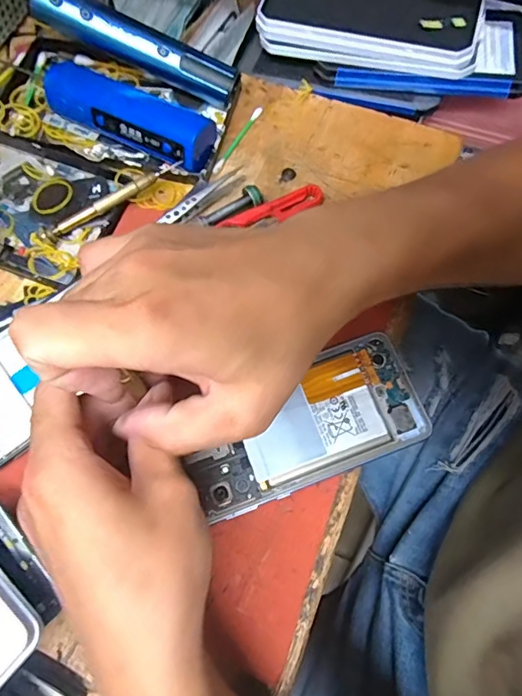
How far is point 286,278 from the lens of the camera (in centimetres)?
19.4

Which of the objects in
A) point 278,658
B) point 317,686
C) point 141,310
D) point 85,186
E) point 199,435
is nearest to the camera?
point 141,310

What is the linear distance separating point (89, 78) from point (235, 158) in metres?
0.120

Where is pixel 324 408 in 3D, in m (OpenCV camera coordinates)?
(0.039, 0.037, 0.286)

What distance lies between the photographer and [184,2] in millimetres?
552

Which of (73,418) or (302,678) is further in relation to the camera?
(302,678)

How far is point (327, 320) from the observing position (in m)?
0.200

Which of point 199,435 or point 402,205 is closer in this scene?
point 199,435

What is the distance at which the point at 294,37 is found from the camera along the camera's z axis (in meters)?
0.377

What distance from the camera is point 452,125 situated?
405mm

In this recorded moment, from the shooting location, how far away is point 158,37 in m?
0.343

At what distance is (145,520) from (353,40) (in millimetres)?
376

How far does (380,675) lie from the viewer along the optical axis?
397 mm

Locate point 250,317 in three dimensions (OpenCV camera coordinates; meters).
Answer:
(-0.004, -0.012, 0.186)

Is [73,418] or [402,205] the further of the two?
[402,205]

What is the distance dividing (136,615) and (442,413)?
32.7cm

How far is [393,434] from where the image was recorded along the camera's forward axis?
0.282 metres

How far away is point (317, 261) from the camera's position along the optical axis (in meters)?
0.202

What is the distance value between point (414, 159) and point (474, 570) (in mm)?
302

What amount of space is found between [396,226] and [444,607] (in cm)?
27.2

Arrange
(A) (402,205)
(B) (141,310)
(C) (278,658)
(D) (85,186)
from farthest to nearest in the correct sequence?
(D) (85,186) → (C) (278,658) → (A) (402,205) → (B) (141,310)

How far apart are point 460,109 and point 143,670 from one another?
0.462 metres

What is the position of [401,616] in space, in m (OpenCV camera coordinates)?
(0.117, 0.225, 0.392)
